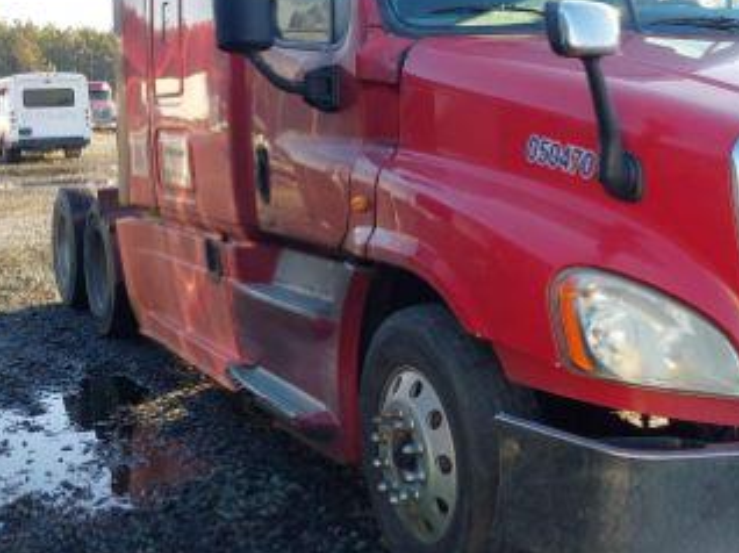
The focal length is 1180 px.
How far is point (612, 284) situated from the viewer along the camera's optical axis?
3.32m

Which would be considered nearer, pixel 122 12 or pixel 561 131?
pixel 561 131

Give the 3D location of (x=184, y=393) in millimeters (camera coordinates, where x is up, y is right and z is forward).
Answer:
(-666, -1055, 6904)

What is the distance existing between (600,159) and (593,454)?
0.85m

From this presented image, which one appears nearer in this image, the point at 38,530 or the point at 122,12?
the point at 38,530

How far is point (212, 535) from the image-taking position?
4703mm

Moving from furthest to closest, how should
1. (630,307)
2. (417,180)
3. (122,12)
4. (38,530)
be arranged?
1. (122,12)
2. (38,530)
3. (417,180)
4. (630,307)

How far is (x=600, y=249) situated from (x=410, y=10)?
1.48 metres

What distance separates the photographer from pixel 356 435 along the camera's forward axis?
4536mm

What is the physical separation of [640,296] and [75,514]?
108 inches

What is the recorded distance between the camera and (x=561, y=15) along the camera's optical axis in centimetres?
339

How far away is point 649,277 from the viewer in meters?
3.28

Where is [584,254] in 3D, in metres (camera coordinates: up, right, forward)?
(0.06, 0.61, 3.36)

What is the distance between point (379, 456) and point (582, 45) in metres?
1.65

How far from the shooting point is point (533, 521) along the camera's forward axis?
3.50 meters

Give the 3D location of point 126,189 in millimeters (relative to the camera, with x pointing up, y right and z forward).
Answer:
(571, -1577, 7754)

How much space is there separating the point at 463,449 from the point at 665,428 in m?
0.69

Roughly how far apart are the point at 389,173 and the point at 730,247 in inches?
54.1

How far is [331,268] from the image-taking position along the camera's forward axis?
4.78 meters

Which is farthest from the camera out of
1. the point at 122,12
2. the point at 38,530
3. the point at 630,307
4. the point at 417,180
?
the point at 122,12

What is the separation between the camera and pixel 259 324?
17.7ft

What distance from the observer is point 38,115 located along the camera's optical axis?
30.7 metres

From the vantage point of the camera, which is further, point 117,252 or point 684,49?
point 117,252
